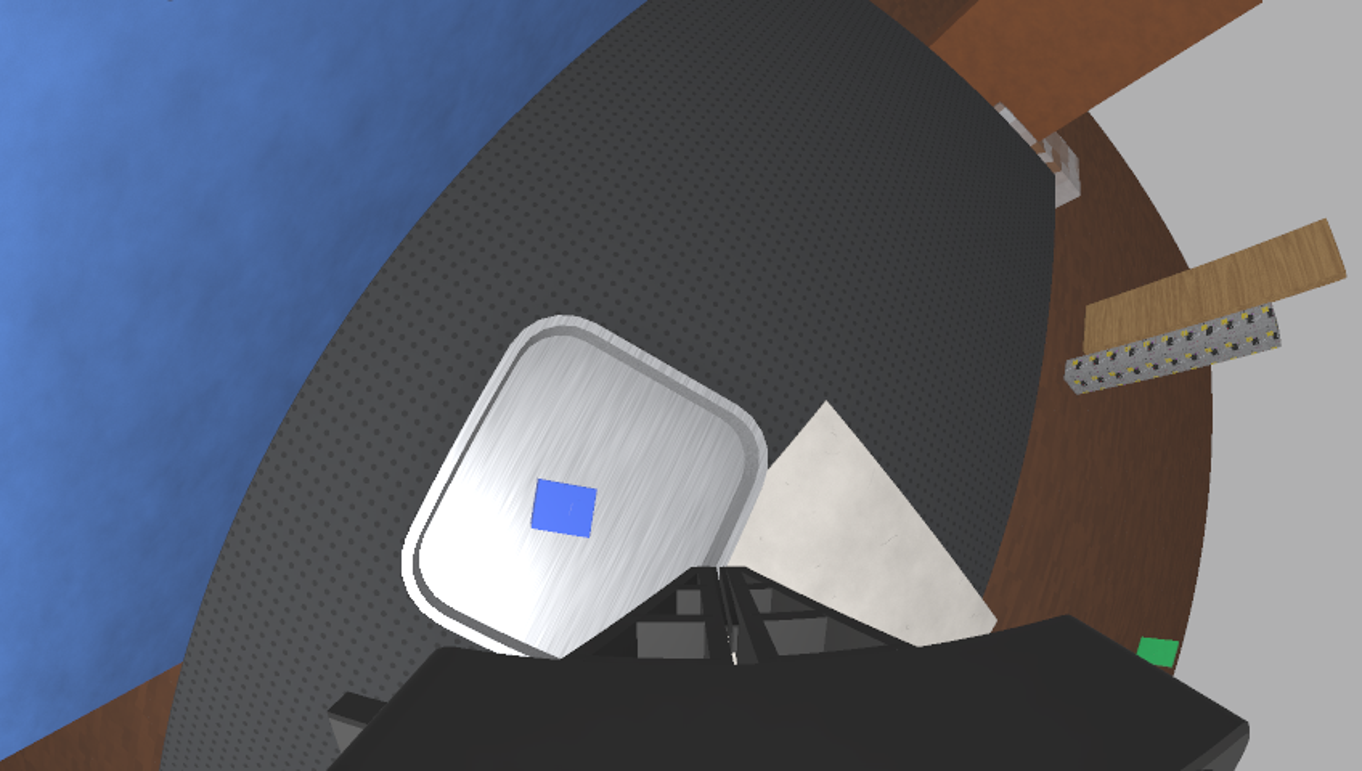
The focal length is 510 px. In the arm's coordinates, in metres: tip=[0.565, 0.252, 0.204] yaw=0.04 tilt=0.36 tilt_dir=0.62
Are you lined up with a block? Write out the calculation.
Block: pixel (562, 508)
Going straight down, the gripper lands at: (594, 515)
Offset right in the picture ≈ -0.025 m
Offset up in the picture ≈ 0.007 m
Picture right, in the arm's axes = (cos(yaw), sin(yaw)) = (cos(0.04), sin(0.04)) = (0.999, 0.040)
Picture up, in the arm's axes = (-sin(yaw), cos(yaw)) = (-0.040, 0.999)
Move = offset right × picture right + offset up × picture up = -0.025 × (0.999, 0.040) + 0.007 × (-0.040, 0.999) = (-0.025, 0.006) m
Goal = tip + move = (0.565, 0.252) + (-0.025, 0.006) = (0.540, 0.258) m
Length of the move = √((-0.025)² + 0.006²) = 0.026 m
Lined up (within 0.02 m)? 0.026 ≥ 0.02, so no
